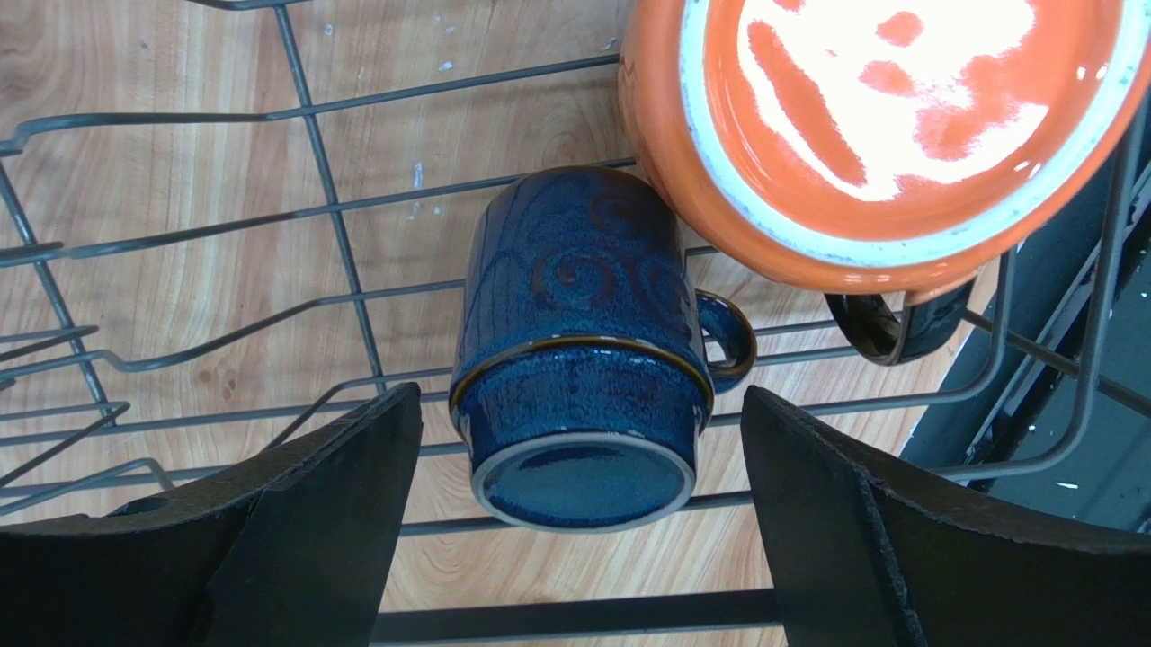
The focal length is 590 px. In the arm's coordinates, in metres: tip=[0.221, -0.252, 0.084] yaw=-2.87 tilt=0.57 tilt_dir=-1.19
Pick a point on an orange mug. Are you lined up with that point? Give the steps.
Orange mug: at (892, 122)
Spot straight below the gripper: (580, 403)
Gap right in the image ≈ 0.052 m
Gap up in the image ≈ 0.067 m
Image right, in the arm's axes = (cos(yaw), sin(yaw)) = (cos(-2.87), sin(-2.87)) = (-0.963, -0.268)
Image up, in the arm's axes = (-sin(yaw), cos(yaw)) = (0.268, -0.963)
Move = gap right × image right + gap up × image up = 0.052 × (-0.963, -0.268) + 0.067 × (0.268, -0.963) = (-0.032, -0.078) m
Goal = tip + move = (0.221, -0.252) + (-0.032, -0.078) = (0.189, -0.330) m
Distance to move = √((-0.032)² + (-0.078)²) = 0.084 m
Lined up (within 0.02 m)? 0.084 ≥ 0.02, so no
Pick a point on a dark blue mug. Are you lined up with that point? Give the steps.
Dark blue mug: at (582, 338)
Spot straight below the gripper: (580, 403)
Gap right in the image ≈ 0.002 m
Gap up in the image ≈ 0.025 m
Image right, in the arm's axes = (cos(yaw), sin(yaw)) = (cos(-2.87), sin(-2.87)) = (-0.963, -0.268)
Image up, in the arm's axes = (-sin(yaw), cos(yaw)) = (0.268, -0.963)
Move = gap right × image right + gap up × image up = 0.002 × (-0.963, -0.268) + 0.025 × (0.268, -0.963) = (0.005, -0.025) m
Goal = tip + move = (0.221, -0.252) + (0.005, -0.025) = (0.226, -0.277) m
Distance to move = √(0.005² + (-0.025)²) = 0.025 m
Lined up (within 0.02 m)? 0.025 ≥ 0.02, so no
